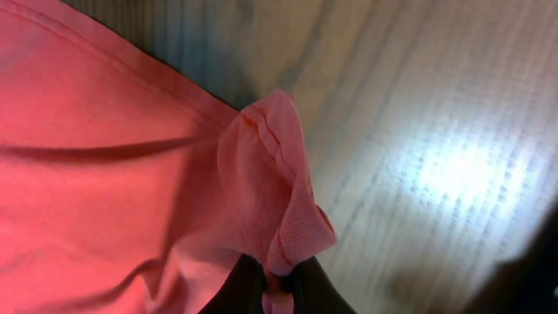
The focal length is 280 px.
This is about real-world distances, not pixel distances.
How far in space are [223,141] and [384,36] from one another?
0.364 ft

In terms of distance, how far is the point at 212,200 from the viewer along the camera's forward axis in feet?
0.635

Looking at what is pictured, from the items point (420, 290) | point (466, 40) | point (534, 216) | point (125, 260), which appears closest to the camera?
point (466, 40)

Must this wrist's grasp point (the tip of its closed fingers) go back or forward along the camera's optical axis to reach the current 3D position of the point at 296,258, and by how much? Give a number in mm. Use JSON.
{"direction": "back", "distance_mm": 18}

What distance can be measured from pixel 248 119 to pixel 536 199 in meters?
0.178

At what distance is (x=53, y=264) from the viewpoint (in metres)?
0.226

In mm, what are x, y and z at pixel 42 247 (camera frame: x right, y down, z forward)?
(-185, 72, 222)

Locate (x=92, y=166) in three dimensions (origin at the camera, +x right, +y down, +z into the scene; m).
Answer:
(-0.127, 0.007, 0.195)

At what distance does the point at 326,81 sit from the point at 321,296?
0.127m

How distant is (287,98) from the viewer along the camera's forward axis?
16.5 centimetres

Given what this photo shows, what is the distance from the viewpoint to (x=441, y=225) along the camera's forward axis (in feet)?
0.585

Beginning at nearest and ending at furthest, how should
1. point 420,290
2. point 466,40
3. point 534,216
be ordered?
point 466,40, point 534,216, point 420,290

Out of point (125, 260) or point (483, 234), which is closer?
point (483, 234)

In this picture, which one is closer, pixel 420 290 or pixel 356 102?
pixel 356 102

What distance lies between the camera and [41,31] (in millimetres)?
173

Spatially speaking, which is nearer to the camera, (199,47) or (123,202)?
(199,47)

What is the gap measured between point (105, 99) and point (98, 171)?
51 millimetres

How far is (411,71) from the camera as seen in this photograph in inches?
6.11

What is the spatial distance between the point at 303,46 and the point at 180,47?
0.073 m

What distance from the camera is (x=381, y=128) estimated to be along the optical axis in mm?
166

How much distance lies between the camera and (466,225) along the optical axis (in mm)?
176

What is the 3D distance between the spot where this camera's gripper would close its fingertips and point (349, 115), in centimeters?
10.2

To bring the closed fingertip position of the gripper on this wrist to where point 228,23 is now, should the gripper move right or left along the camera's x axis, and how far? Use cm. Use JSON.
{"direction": "left", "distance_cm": 2.7}

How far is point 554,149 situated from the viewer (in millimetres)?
158

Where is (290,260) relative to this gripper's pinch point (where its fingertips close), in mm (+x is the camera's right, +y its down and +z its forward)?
(4, -5, -15)

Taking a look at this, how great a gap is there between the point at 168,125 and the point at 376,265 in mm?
167

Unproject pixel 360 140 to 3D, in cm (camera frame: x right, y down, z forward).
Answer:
(5.0, -0.9, 16.9)
